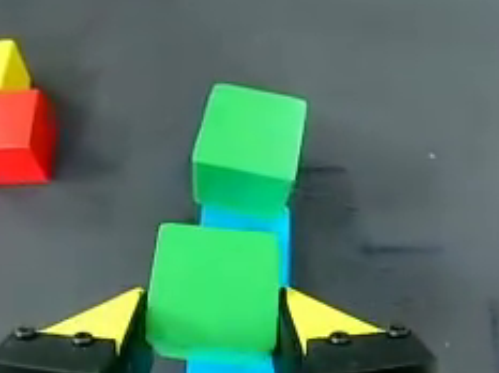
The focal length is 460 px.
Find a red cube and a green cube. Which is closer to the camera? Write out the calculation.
Red cube: at (11, 129), depth ≈ 16.5 cm
Green cube: at (245, 161), depth ≈ 12.8 cm
Compare the depths: 12.8 < 16.5
Closer: green cube
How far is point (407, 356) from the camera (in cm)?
7.0
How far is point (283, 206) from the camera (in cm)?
14.1
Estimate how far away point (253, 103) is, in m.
0.139
